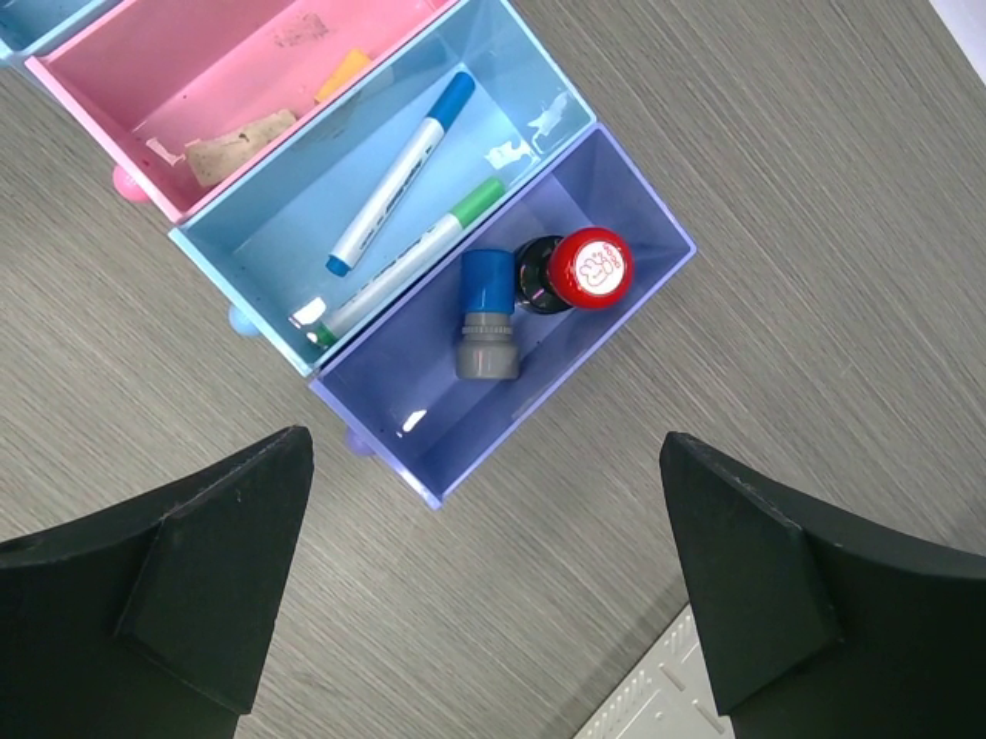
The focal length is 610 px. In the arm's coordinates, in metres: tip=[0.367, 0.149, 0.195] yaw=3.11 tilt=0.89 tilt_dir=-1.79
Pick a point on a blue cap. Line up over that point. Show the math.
Blue cap: pixel (450, 103)
Where the gripper would land: (416, 401)
Gap right in the picture ~ 0.014 m
Gap up in the picture ~ 0.153 m
Picture right, in the arm's axes = (cos(yaw), sin(yaw)) = (cos(3.11), sin(3.11)) = (-1.000, 0.032)
Picture up, in the arm's axes = (-sin(yaw), cos(yaw)) = (-0.032, -1.000)
Move = gap right * picture right + gap up * picture up = 0.014 * (-1.000, 0.032) + 0.153 * (-0.032, -1.000) = (-0.019, -0.153) m
Goal = tip + move = (0.367, 0.149) + (-0.019, -0.153) = (0.348, -0.004) m
Distance to move = sqrt((-0.019)**2 + (-0.153)**2) = 0.154 m
Lined up already (within 0.02 m)? 0.154 >= 0.02, so no
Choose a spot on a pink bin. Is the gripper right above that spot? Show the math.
Pink bin: pixel (162, 76)
Where the gripper would land: (416, 401)
Gap right in the picture ~ -0.118 m
Gap up in the picture ~ 0.149 m
Picture right, in the arm's axes = (cos(yaw), sin(yaw)) = (cos(3.11), sin(3.11)) = (-1.000, 0.032)
Picture up, in the arm's axes = (-sin(yaw), cos(yaw)) = (-0.032, -1.000)
Move = gap right * picture right + gap up * picture up = -0.118 * (-1.000, 0.032) + 0.149 * (-0.032, -1.000) = (0.113, -0.153) m
Goal = tip + move = (0.367, 0.149) + (0.113, -0.153) = (0.480, -0.004) m
Distance to move = sqrt(0.113**2 + (-0.153)**2) = 0.190 m
Lined up (within 0.02 m)? 0.190 >= 0.02, so no
